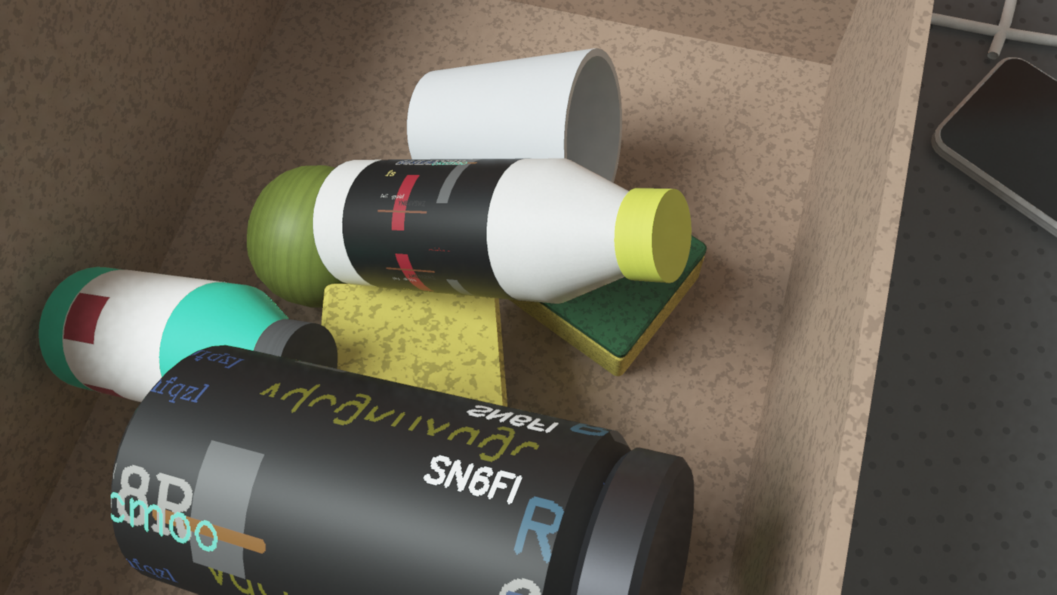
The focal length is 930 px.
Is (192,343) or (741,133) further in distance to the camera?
(741,133)

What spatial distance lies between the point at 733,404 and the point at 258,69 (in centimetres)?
29.7

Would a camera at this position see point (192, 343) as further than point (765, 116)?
No

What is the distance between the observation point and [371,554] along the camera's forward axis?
0.220 m

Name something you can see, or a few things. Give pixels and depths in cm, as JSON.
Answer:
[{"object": "cup", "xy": [522, 111], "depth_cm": 36.5}]

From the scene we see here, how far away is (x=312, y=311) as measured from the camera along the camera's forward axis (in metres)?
0.435

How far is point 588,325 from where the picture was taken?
1.286 ft

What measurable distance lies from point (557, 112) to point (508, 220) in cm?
7.4

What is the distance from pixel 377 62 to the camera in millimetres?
488

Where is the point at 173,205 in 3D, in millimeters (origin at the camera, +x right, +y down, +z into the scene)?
(-170, -44, 445)

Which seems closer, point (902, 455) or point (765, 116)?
point (902, 455)

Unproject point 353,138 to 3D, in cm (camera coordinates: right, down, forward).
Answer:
(-8.9, -8.0, 47.1)

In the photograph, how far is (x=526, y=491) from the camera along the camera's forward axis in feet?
0.704

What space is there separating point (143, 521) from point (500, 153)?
0.196 meters

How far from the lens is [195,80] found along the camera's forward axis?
0.438 m

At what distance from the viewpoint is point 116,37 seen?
37.5 centimetres

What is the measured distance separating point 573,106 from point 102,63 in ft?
0.640

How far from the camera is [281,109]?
1.573 feet
